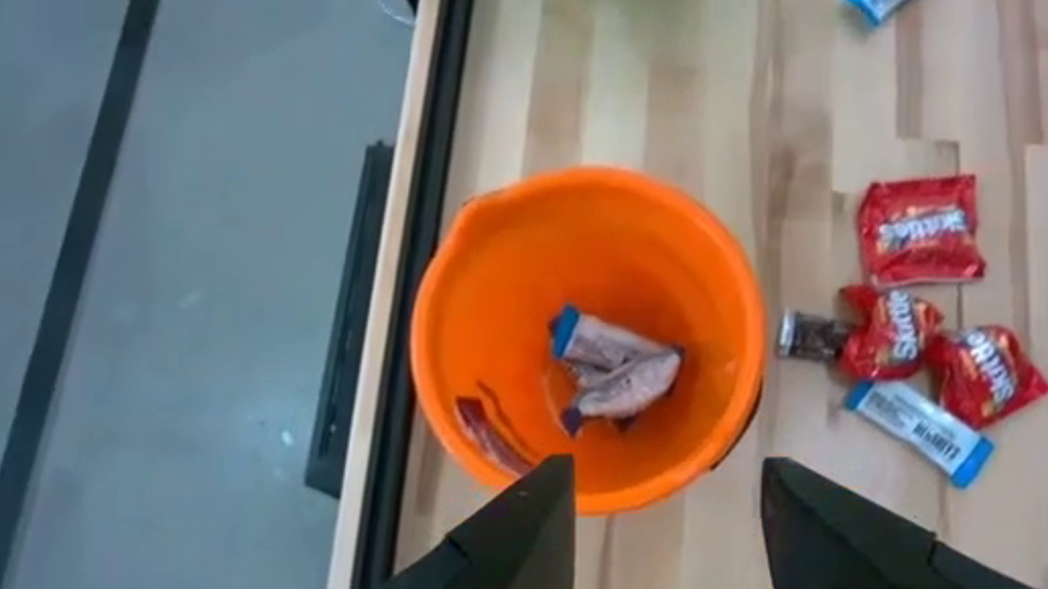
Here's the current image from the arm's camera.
What's the depth to the orange bucket seen at (x=594, y=240)? Measure in centimeters. Answer in a sentence. The camera's distance to the orange bucket seen at (x=594, y=240) comes out to 36.0 cm.
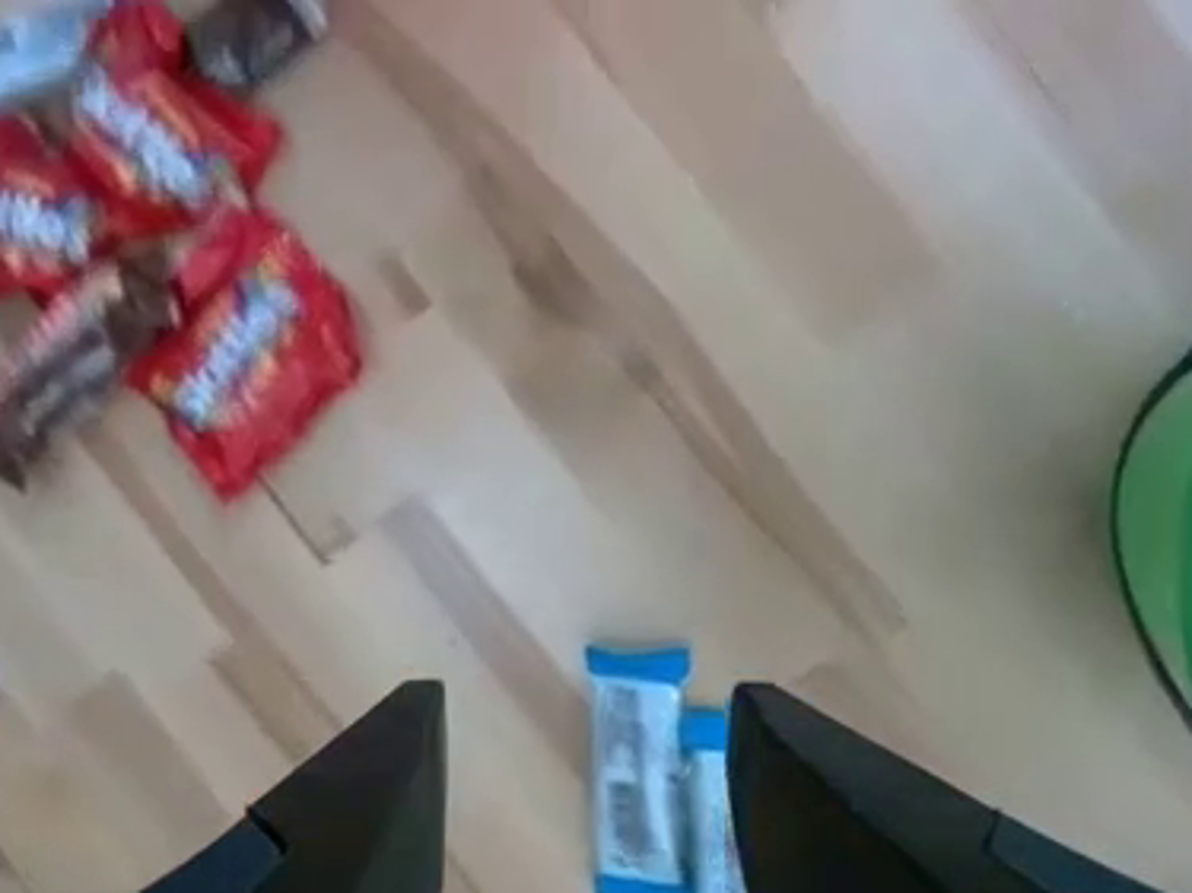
What's the depth to the red candy packet seen at (x=243, y=376)? Measure in centimeters. Answer in a sentence. The camera's distance to the red candy packet seen at (x=243, y=376) comes out to 34.9 cm.
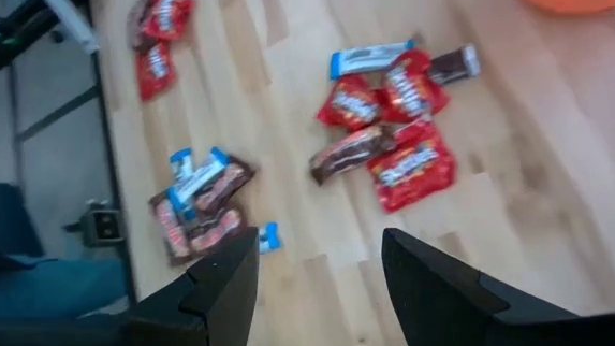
What's the depth to the dark brown candy bar seen at (x=370, y=141)? Measure in centimeters. Answer in a sentence. The camera's distance to the dark brown candy bar seen at (x=370, y=141) comes out to 35.2 cm.
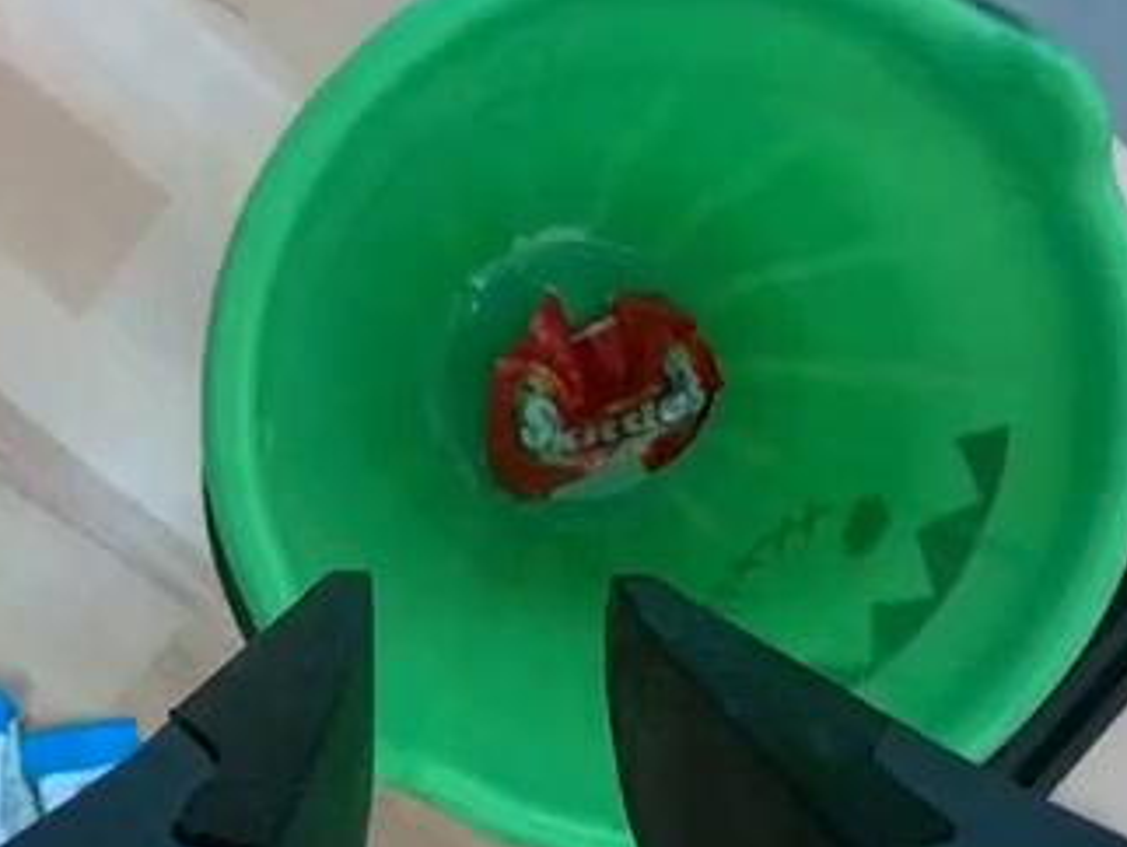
What's the depth to the red packet seen at (x=607, y=386)? Measure in centimeters. Answer in a sentence. The camera's distance to the red packet seen at (x=607, y=386) comes out to 31.5 cm.
